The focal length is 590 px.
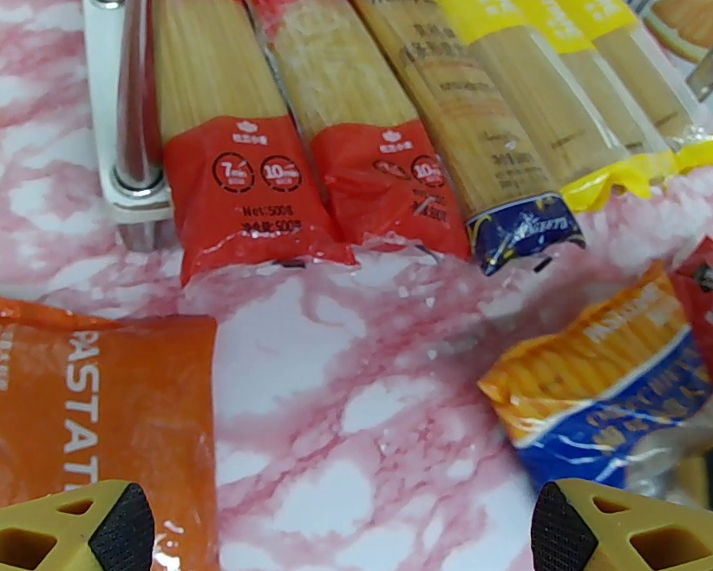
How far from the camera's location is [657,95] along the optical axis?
0.426 metres

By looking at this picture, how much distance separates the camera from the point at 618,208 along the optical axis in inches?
19.45

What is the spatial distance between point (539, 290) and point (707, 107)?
1.791 ft

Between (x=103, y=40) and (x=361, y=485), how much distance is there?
310 mm

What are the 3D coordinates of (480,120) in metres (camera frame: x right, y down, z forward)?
(0.072, -0.095, 0.326)

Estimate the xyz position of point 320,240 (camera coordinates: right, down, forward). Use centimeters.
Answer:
(-1.7, -2.1, 27.2)

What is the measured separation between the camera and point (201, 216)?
24.8 centimetres

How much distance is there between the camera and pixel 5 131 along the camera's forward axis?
340 mm

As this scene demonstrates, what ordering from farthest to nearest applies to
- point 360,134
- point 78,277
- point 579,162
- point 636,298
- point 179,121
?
point 636,298
point 579,162
point 78,277
point 360,134
point 179,121

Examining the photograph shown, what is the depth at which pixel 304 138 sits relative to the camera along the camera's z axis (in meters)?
0.302

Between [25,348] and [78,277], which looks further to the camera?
[78,277]

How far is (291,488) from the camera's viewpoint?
304 millimetres

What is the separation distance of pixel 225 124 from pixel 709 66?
41.5 cm

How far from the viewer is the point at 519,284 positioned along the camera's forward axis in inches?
16.42

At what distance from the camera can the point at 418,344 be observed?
0.369m

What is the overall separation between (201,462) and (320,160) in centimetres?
16.3

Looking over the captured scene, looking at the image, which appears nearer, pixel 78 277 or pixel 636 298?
pixel 78 277

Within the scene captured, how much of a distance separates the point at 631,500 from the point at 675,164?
1.358 ft

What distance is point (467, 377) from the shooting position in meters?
0.369

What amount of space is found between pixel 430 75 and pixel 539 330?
192mm

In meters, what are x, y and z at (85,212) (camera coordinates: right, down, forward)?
(-0.169, -0.043, 0.337)

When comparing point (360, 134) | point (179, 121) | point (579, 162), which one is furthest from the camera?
point (579, 162)

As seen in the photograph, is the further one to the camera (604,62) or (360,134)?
(604,62)
